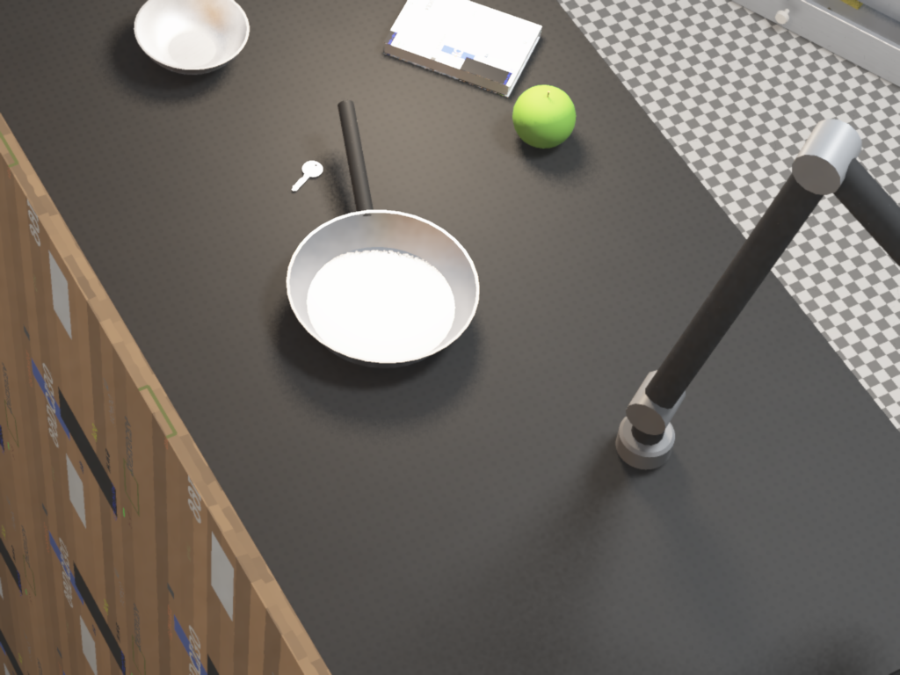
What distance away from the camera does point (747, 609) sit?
2.624m

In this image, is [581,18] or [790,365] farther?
[581,18]

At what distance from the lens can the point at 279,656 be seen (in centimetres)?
192.0

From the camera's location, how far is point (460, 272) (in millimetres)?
2850

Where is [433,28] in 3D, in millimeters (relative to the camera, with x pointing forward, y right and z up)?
(3107, -22, 426)

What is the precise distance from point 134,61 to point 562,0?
63.54 inches

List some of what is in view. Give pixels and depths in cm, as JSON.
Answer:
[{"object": "bowl", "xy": [192, 33], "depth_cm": 308.5}, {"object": "key", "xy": [308, 172], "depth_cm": 295.6}]

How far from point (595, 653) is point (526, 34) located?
952 mm

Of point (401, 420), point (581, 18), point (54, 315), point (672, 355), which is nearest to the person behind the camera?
point (54, 315)

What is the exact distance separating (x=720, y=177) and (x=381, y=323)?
157.8 cm

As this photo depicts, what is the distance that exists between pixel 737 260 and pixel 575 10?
7.088 ft

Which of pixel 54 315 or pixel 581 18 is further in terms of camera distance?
pixel 581 18

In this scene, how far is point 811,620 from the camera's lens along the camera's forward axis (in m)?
2.623

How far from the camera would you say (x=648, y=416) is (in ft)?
8.685

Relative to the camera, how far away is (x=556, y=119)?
2966 mm

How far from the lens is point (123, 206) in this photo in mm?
2898

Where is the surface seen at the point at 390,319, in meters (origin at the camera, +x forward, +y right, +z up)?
(2.824, -0.074, 0.023)

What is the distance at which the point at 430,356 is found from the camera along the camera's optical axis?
2.800 meters
